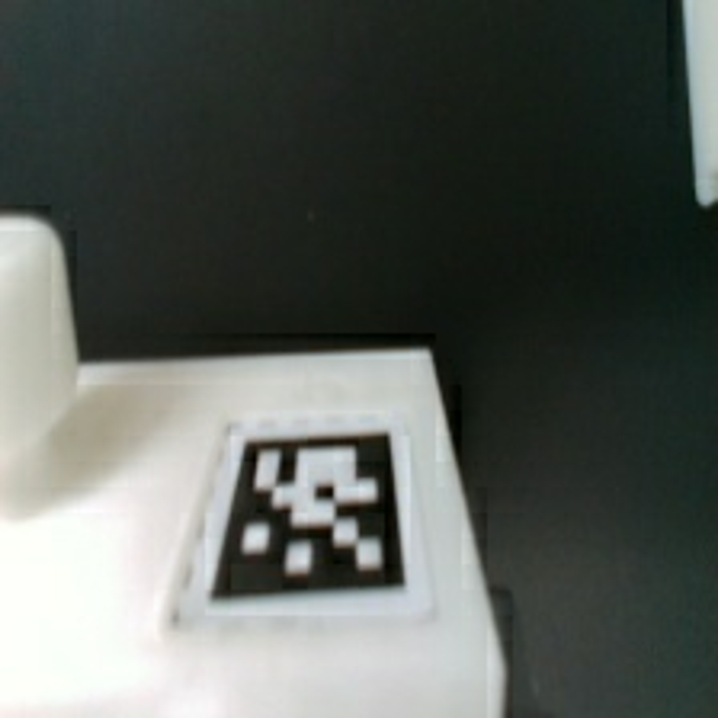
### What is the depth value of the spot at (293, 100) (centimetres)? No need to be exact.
9 centimeters.

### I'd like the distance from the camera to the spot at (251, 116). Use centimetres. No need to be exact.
9 centimeters.

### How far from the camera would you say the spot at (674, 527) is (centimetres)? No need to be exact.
10 centimeters.

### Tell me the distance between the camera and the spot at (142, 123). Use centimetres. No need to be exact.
9 centimeters.

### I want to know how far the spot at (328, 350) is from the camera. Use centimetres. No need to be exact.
9 centimeters.

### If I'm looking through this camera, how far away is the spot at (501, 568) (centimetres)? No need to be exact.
10 centimeters.

